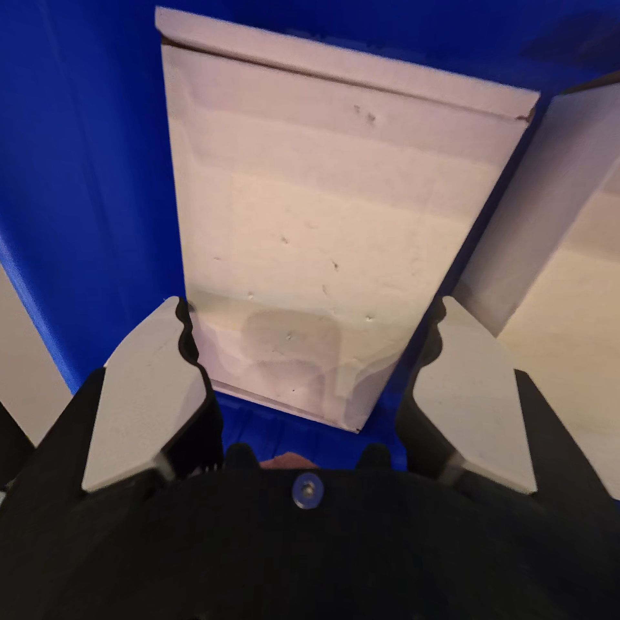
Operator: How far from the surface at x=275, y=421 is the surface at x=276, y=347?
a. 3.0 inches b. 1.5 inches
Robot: a. 3.0 inches
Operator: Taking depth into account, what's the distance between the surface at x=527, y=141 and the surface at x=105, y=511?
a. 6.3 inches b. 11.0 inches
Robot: a. 6.3 inches
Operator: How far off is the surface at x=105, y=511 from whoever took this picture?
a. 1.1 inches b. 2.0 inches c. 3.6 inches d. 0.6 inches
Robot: b. 2.0 inches
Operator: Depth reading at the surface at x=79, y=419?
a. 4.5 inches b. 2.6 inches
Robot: b. 2.6 inches
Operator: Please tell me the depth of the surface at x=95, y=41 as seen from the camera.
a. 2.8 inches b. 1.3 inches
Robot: a. 2.8 inches
